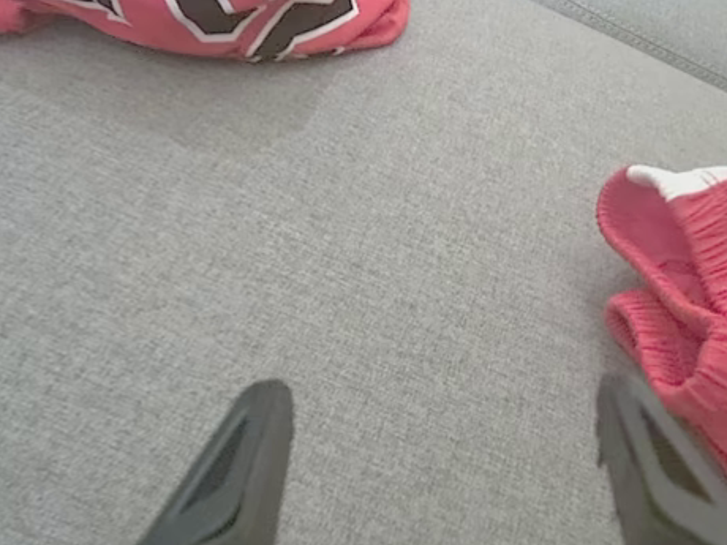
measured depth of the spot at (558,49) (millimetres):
417
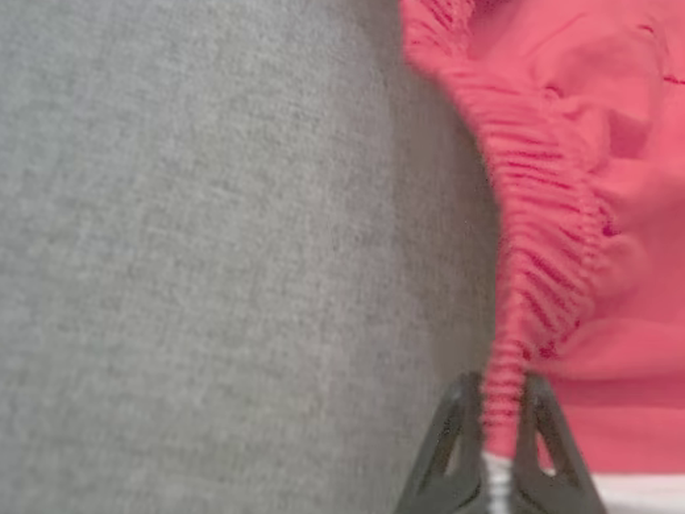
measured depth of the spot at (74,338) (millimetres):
116
